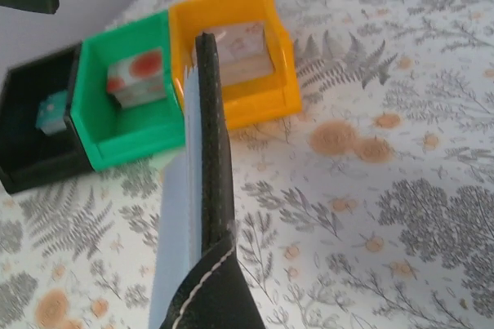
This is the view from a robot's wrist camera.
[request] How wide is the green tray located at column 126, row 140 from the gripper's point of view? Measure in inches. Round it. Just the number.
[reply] 5
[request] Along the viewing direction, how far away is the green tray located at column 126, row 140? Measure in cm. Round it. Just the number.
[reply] 39
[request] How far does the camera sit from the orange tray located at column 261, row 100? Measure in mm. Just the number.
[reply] 359
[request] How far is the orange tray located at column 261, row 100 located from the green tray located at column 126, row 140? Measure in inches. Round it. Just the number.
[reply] 6
